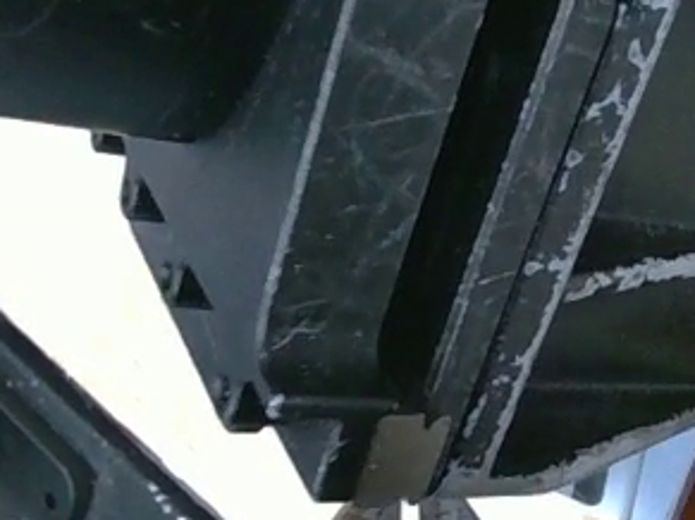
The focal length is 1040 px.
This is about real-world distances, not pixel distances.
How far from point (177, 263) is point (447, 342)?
2.9 cm

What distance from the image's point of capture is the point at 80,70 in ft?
0.261

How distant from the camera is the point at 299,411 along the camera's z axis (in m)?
0.078

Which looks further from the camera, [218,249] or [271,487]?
[271,487]

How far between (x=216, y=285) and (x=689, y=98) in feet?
0.177

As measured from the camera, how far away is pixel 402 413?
0.271 ft

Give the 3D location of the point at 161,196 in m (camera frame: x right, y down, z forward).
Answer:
(-0.017, -0.006, 0.100)

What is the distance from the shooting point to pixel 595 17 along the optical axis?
0.077m

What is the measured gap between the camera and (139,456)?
335mm

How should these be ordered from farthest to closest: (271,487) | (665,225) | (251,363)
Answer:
(271,487)
(665,225)
(251,363)

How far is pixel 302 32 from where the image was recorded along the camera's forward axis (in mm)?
74

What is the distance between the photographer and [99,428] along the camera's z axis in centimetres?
34.4

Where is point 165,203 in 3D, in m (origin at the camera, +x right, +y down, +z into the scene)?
(-0.017, -0.005, 0.098)

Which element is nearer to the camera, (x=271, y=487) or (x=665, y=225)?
(x=665, y=225)

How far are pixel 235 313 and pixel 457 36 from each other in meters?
0.027

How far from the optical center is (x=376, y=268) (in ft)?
0.258

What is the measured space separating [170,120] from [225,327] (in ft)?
0.058

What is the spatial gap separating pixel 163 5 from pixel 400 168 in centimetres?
2.0

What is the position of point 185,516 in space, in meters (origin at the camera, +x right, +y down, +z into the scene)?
(-0.049, 0.079, 0.317)

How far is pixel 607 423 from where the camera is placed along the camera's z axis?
4.44 inches

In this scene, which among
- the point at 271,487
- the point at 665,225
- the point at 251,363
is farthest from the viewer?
the point at 271,487

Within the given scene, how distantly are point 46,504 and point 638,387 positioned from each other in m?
0.272
